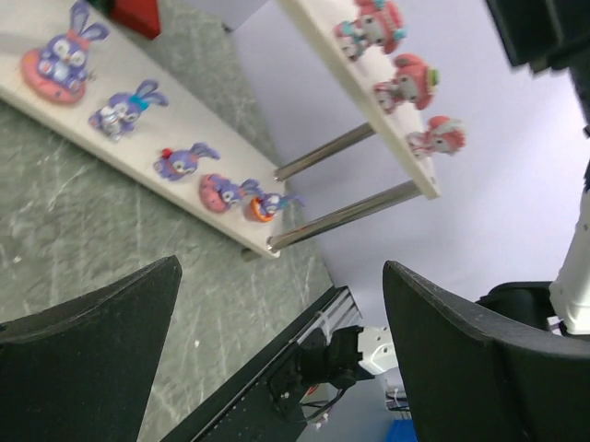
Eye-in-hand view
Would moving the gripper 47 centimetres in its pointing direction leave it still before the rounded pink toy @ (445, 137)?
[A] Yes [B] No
B
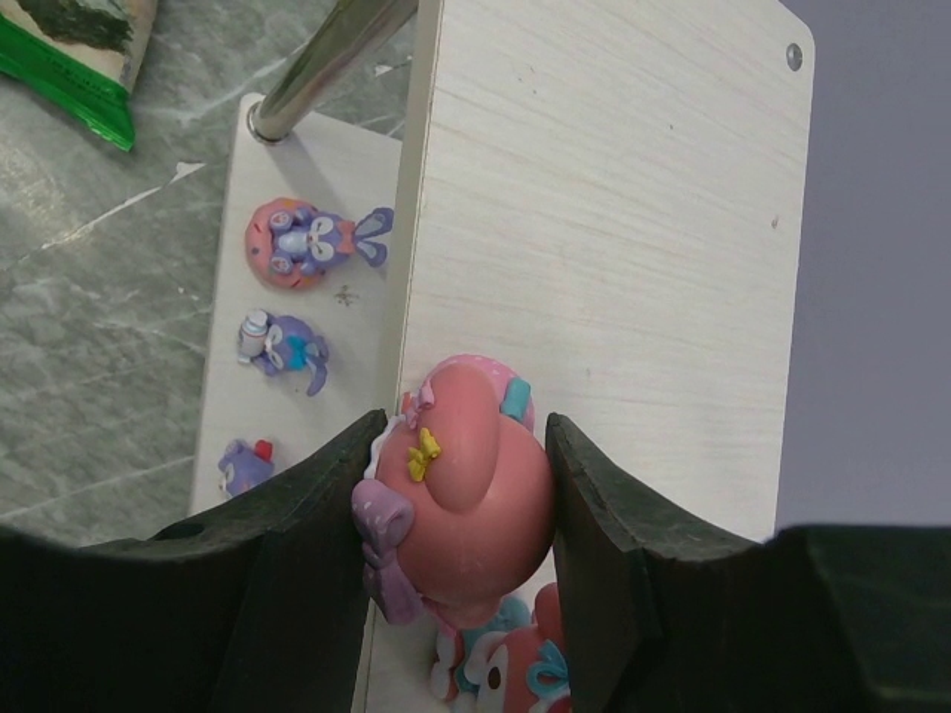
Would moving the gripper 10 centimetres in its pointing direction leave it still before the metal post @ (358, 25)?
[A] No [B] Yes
B
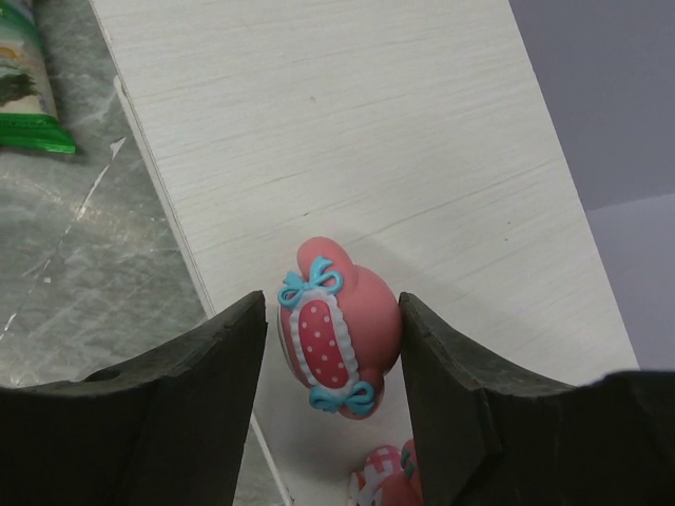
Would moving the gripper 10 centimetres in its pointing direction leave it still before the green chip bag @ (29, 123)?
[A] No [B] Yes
B
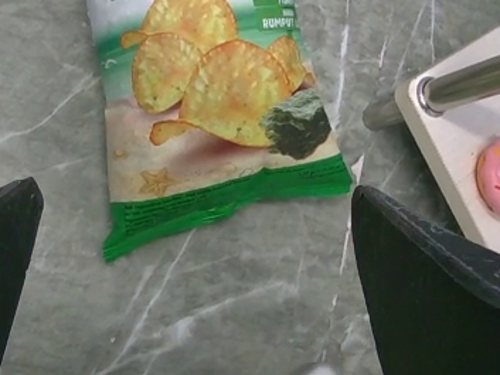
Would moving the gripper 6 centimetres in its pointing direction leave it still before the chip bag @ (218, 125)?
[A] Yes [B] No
A
